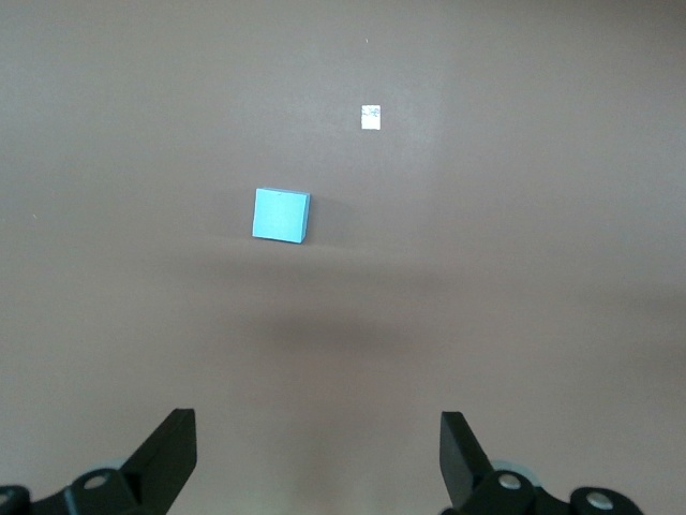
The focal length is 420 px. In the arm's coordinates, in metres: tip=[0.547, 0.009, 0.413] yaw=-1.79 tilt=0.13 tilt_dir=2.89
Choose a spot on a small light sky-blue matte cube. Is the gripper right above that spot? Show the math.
Small light sky-blue matte cube: pixel (282, 209)
Going straight down, the gripper lands at: (340, 240)
Offset right in the image ≈ -0.069 m
Offset up in the image ≈ 0.048 m
Image right, in the arm's axes = (cos(yaw), sin(yaw)) = (cos(-1.79), sin(-1.79)) = (-0.217, -0.976)
Image up, in the arm's axes = (-sin(yaw), cos(yaw)) = (0.976, -0.217)
Move = offset right * image right + offset up * image up = -0.069 * (-0.217, -0.976) + 0.048 * (0.976, -0.217) = (0.062, 0.057) m
Goal = tip + move = (0.547, 0.009) + (0.062, 0.057) = (0.609, 0.066) m
Distance to move = sqrt(0.062^2 + 0.057^2) = 0.084 m
Lined up (within 0.02 m)? 0.084 >= 0.02, so no
